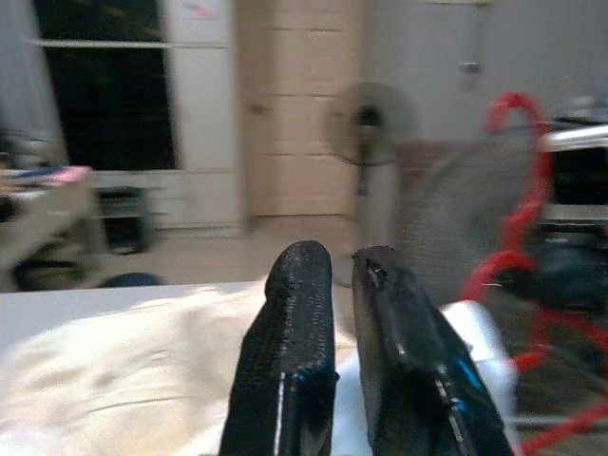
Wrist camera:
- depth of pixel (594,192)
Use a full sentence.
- From the lens, pixel (594,192) is about 0.253m away.
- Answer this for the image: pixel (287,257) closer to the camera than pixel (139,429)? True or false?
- True.
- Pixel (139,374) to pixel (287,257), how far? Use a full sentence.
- Pixel (139,374) and pixel (287,257) are 0.308m apart.
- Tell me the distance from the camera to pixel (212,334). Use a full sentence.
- Along the camera's viewing axis, pixel (212,334) is 0.384m out.
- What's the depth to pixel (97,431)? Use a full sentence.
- Looking through the camera, pixel (97,431) is about 0.295m away.
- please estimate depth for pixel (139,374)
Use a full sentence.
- Pixel (139,374) appears at a camera distance of 0.330m.
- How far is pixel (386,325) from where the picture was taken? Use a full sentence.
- The camera's distance to pixel (386,325) comes out to 0.064m.
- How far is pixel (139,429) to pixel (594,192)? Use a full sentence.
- The segment joining pixel (139,429) and pixel (594,192) has a length of 0.374m.
